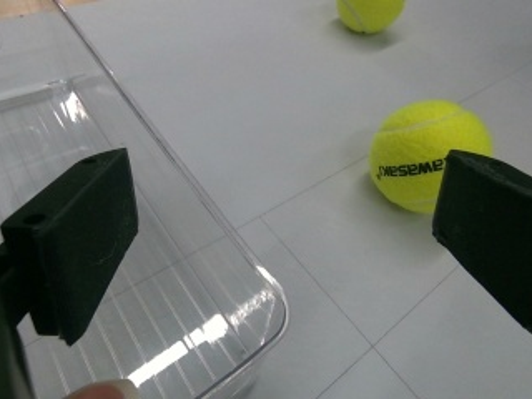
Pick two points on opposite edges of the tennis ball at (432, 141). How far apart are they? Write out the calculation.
Physical size ≈ 6.2 cm
Edges: (382, 192), (464, 110)
Apparent size = √((464 − 382)² + (192 − 110)²) = 116 px
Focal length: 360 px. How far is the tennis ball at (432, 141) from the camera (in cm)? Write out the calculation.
Distance = focal length × physical size / apparent size = 360 × 6.2 / 116 = 19.2 cm
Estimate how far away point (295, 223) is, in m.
0.210
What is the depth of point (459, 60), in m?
0.358
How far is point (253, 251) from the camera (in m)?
0.195
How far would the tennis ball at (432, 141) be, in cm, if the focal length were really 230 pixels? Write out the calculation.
Distance = focal length × physical size / apparent size = 230 × 6.2 / 116 = 12.3 cm
